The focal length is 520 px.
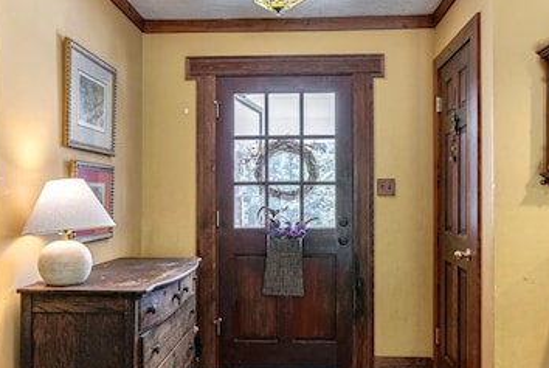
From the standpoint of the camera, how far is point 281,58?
3.50 meters

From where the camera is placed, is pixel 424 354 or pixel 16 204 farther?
pixel 424 354

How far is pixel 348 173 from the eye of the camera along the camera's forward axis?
11.5 feet

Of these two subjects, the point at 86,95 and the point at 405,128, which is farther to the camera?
the point at 405,128

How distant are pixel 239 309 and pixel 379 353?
97cm

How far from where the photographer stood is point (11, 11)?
1.95 m

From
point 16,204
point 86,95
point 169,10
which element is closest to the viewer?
point 16,204

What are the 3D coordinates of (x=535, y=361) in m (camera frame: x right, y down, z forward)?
(1.19, 0.81, 2.37)

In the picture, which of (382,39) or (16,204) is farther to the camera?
(382,39)

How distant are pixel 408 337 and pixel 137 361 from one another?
207 centimetres

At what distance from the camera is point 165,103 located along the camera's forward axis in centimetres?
355

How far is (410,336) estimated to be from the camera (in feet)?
11.3

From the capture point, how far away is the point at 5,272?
1904 mm

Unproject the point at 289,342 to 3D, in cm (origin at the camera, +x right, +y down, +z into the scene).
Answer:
(10, 107, 348)

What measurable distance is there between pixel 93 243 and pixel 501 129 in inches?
81.5

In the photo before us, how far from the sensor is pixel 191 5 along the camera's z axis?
3.26 meters

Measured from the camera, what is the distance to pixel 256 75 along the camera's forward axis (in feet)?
11.6

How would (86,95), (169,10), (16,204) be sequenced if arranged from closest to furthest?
1. (16,204)
2. (86,95)
3. (169,10)

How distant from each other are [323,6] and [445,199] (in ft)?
4.66

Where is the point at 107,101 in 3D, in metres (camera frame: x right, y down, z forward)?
(-0.92, -0.45, 2.85)

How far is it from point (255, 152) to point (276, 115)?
11.4 inches

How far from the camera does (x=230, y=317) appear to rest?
3496 millimetres

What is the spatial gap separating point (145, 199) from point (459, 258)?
2.04 m
